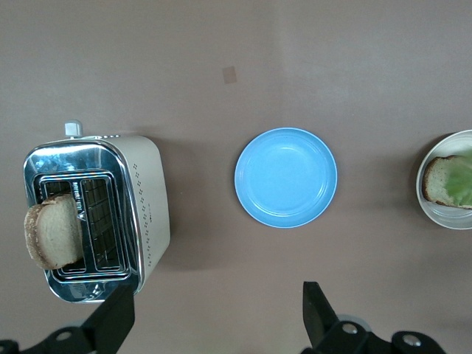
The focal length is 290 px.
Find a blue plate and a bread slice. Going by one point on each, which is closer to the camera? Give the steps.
Blue plate: pixel (285, 175), depth: about 56.8 cm
Bread slice: pixel (53, 231), depth: about 38.8 cm
Depths: 38.8 < 56.8
Closer to the camera: bread slice
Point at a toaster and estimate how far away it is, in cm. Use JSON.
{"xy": [112, 173], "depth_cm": 39.5}
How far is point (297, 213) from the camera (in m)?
0.579
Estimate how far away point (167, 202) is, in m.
0.563
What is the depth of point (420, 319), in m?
0.631
